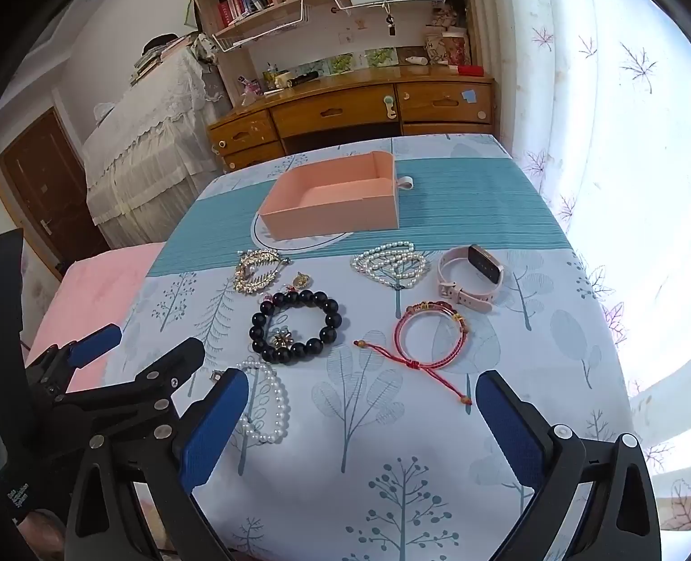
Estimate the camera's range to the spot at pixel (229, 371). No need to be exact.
10 centimetres

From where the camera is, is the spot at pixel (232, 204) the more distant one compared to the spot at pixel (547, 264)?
yes

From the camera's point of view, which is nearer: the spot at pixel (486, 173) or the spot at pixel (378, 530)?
the spot at pixel (378, 530)

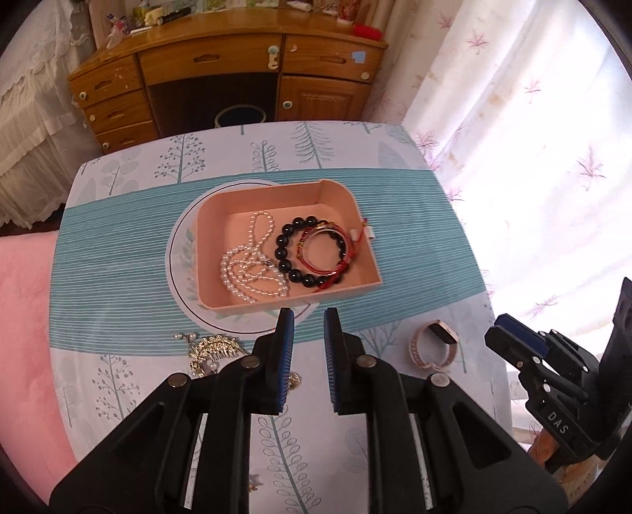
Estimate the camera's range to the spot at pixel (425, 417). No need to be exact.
6 centimetres

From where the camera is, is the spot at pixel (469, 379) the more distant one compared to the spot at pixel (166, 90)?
no

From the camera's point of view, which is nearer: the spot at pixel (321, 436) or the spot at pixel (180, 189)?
the spot at pixel (321, 436)

